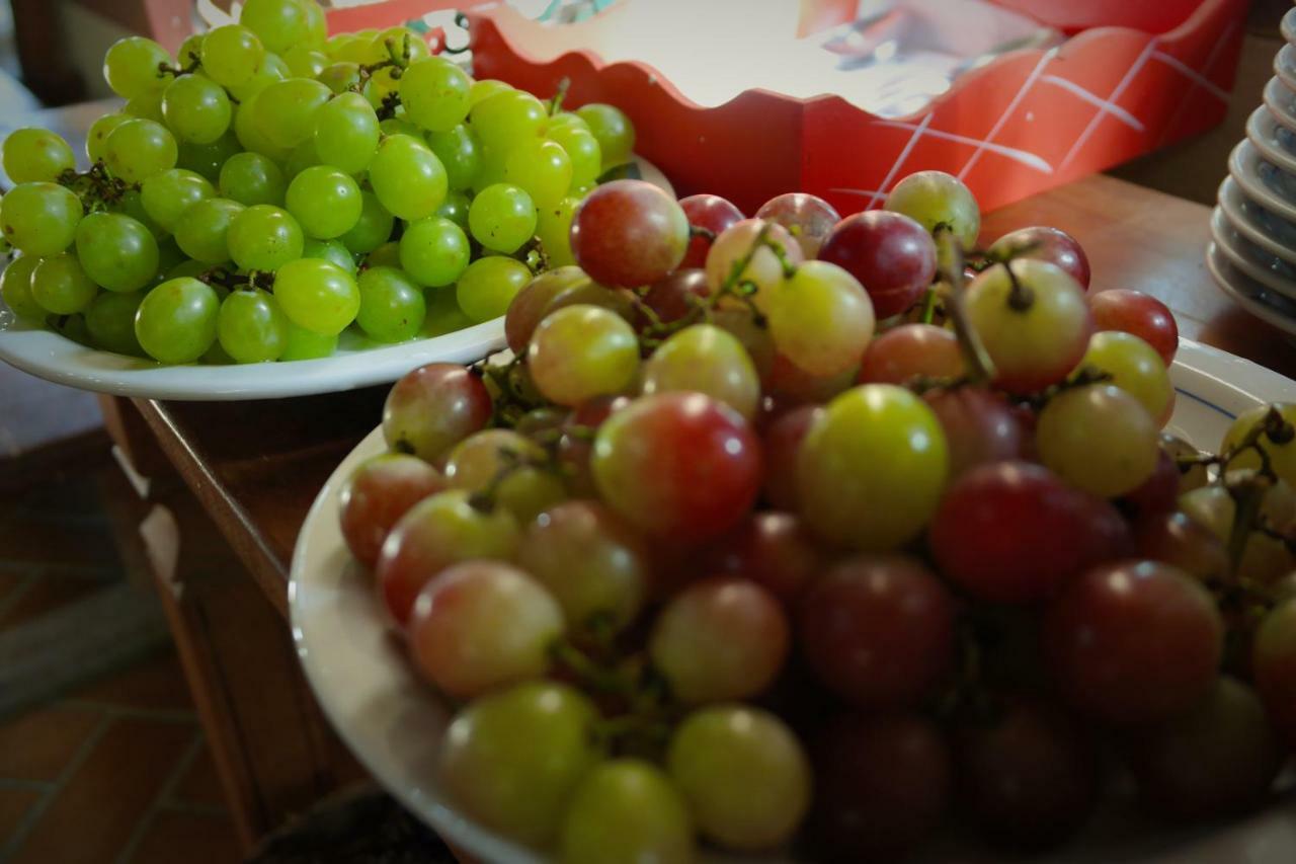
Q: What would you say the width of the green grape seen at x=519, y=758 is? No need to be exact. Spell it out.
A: twenty-one millimetres
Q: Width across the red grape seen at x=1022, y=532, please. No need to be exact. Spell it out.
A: nineteen millimetres
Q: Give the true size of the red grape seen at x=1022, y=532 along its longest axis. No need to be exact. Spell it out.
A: twenty-six millimetres
